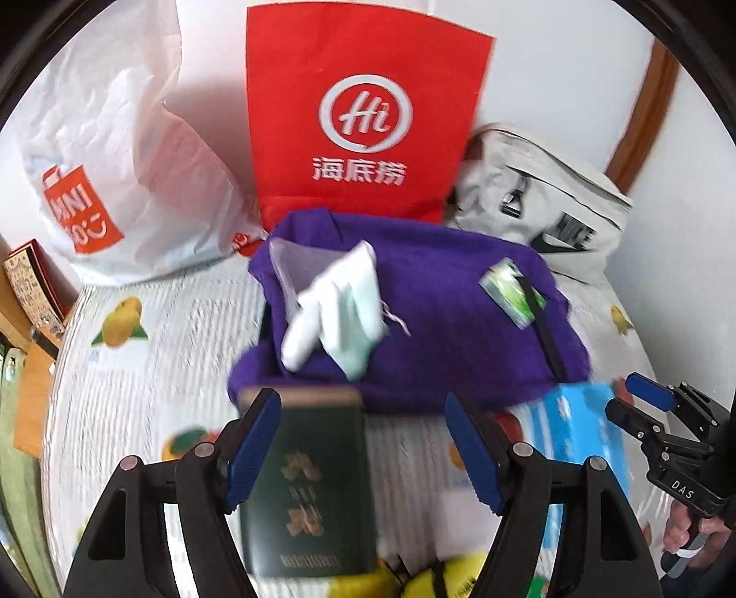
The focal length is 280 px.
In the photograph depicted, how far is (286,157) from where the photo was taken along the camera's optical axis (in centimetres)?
24.8

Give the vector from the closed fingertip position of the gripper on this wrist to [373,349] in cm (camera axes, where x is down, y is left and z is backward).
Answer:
(-0.8, -0.9, -12.1)

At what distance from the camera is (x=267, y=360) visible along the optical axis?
0.204m

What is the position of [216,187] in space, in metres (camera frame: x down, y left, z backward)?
(-0.136, 0.152, -0.241)

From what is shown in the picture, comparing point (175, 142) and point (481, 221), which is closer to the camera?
point (175, 142)

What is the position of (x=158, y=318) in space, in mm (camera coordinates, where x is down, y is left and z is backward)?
(-1, 214, -239)

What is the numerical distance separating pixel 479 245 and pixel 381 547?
34.4cm

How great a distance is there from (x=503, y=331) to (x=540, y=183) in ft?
0.688

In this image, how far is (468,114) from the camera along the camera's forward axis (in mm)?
215

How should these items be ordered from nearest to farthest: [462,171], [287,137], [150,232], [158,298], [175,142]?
1. [175,142]
2. [150,232]
3. [287,137]
4. [158,298]
5. [462,171]

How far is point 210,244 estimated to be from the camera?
262 mm

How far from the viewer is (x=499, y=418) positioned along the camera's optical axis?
0.235 m

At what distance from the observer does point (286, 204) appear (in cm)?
29.9

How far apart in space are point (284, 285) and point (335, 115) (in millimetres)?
168

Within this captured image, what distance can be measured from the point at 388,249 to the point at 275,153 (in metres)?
0.170

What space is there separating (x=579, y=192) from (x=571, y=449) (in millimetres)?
345

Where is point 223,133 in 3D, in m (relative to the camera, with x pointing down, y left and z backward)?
(-0.247, 0.186, -0.281)

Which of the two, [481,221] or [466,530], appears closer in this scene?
[466,530]

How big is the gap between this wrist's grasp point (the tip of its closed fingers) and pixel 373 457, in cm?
10.6

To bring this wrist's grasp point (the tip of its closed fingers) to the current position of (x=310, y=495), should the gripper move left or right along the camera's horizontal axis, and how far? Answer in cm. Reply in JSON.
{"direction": "left", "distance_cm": 2.9}

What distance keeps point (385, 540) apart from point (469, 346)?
19.7 cm

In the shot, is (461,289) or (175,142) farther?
(461,289)

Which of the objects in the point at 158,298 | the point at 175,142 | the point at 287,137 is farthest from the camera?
the point at 158,298

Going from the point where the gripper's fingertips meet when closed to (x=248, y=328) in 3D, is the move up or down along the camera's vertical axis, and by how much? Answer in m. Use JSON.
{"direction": "up", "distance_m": 0.027}

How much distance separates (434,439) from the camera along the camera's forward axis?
0.219 meters

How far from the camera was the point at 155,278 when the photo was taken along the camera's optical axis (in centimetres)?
26.3

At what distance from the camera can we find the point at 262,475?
13.4 cm
